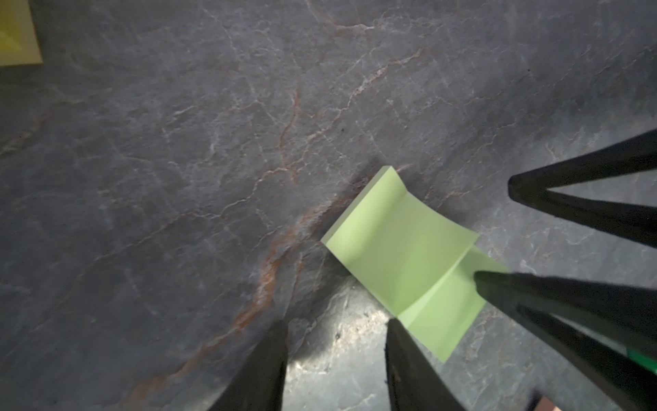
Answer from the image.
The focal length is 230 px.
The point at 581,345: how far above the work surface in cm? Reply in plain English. Its height is 6.7 centimetres.
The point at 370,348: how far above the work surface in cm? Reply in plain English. Its height is 0.0 centimetres.
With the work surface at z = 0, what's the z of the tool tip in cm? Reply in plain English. The tips are 2.2 centimetres up.
